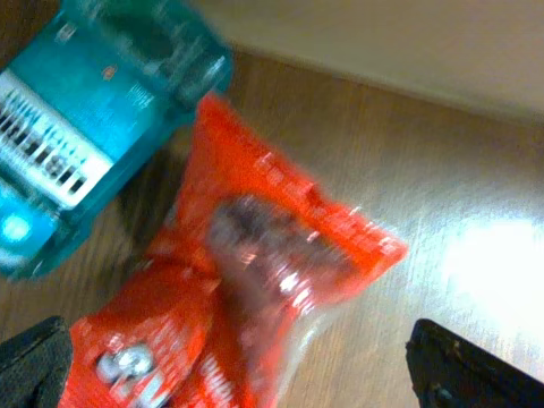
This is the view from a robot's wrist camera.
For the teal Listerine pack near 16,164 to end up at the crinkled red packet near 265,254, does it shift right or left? right
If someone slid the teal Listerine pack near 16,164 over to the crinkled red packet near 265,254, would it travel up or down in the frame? down
